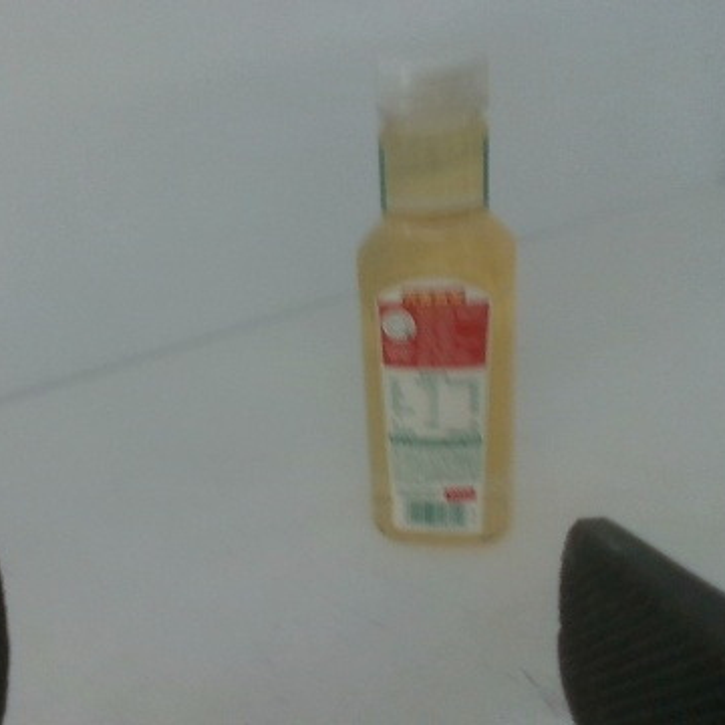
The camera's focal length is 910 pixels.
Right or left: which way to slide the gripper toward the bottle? Right, that's it.
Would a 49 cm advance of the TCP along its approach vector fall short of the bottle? no
